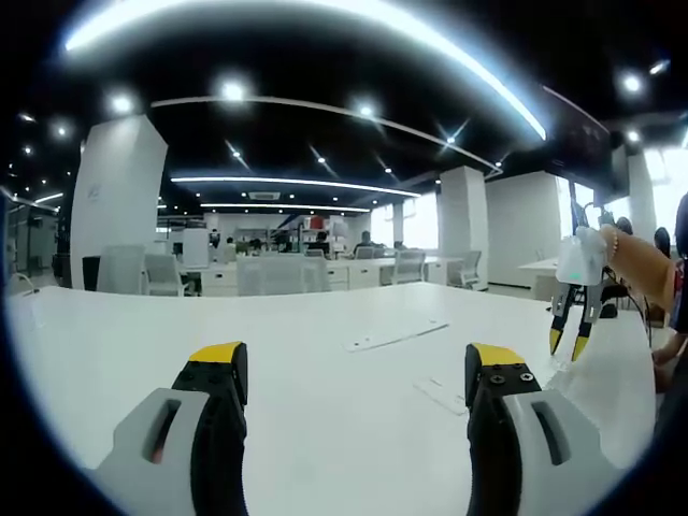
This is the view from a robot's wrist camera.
The z-distance from the camera to the spot at pixel (345, 226) is five hundred fifty-three centimetres.
The spot at pixel (345, 226) and the spot at pixel (324, 216) are seventy-three centimetres apart.
The spot at pixel (384, 274) lies at a distance from the spot at pixel (219, 123) of about three hundred seventy-one centimetres.
Looking through the camera, the spot at pixel (384, 274) is about three hundred three centimetres away.
